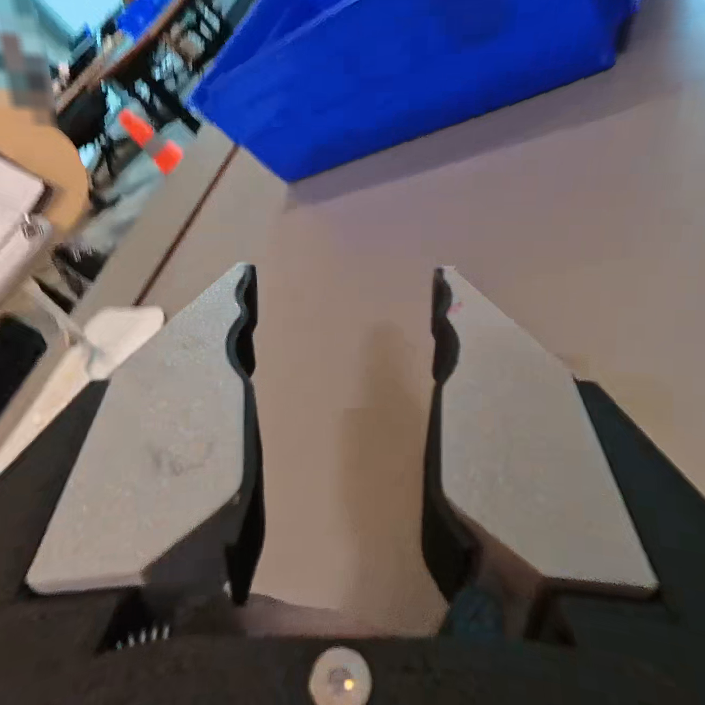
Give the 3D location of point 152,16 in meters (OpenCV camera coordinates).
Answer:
(-1.049, -1.770, 2.609)

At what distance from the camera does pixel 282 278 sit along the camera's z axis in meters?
0.363

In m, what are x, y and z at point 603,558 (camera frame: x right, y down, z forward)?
(0.031, 0.025, 0.067)

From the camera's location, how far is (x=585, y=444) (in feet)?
0.270

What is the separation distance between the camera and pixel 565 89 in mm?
284

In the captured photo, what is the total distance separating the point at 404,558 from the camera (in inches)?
7.86

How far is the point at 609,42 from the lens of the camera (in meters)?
0.257

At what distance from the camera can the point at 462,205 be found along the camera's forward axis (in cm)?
28.7

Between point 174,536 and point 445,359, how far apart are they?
0.064 m

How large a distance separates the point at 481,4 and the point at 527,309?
159 mm

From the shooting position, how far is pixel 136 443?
8.1cm

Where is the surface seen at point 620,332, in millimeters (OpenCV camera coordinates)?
(98, -9, 194)

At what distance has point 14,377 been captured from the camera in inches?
70.04

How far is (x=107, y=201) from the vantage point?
171.24 inches
